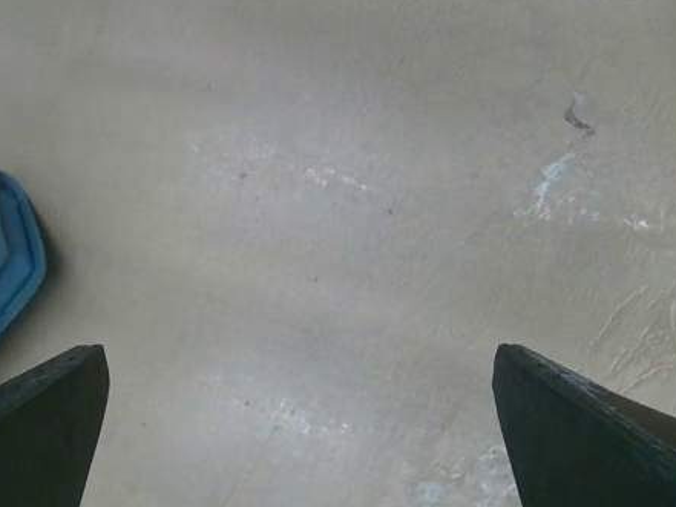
measured distance point (393,153) to point (538,420) (millimeters) = 163
camera-to-point (333,440) distance (millimeters) = 276
point (393,153) observed depth (millimeters) = 267
point (101,92) minus point (538,420) depth (millimeters) = 195
